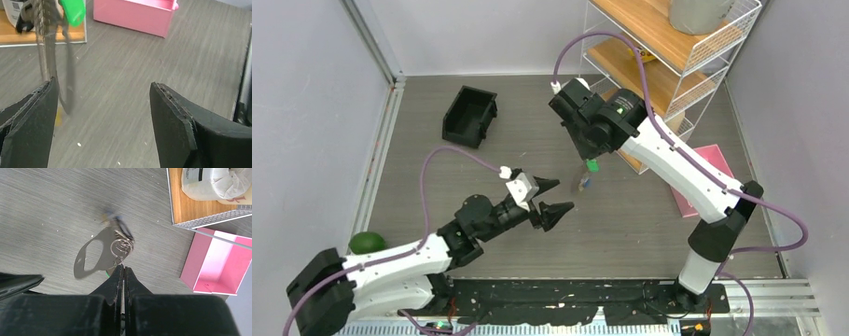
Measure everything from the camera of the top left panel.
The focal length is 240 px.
* **distance from camera to the metal blades @ 46,28:** 8 inches.
* **the metal blades @ 46,28 side relative to gripper (left/right):** Left.
